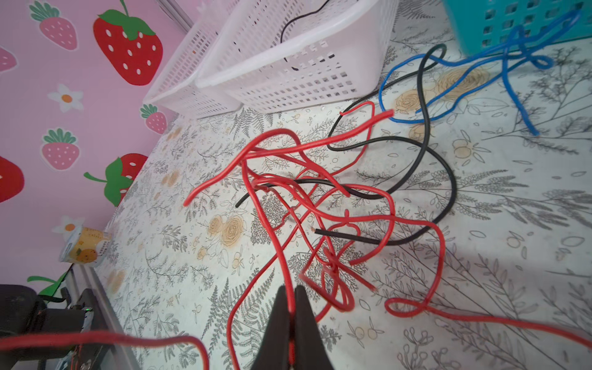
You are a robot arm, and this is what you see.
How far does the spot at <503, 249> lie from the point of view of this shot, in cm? Maybe 12.9 cm.
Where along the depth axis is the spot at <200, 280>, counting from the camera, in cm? 26.6 cm from the camera.
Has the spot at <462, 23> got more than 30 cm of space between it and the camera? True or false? false
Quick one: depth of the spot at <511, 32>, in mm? 160 mm from the camera.
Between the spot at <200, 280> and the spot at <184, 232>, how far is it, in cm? About 9.7 cm apart.
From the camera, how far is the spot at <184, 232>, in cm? Approximately 33.4 cm.
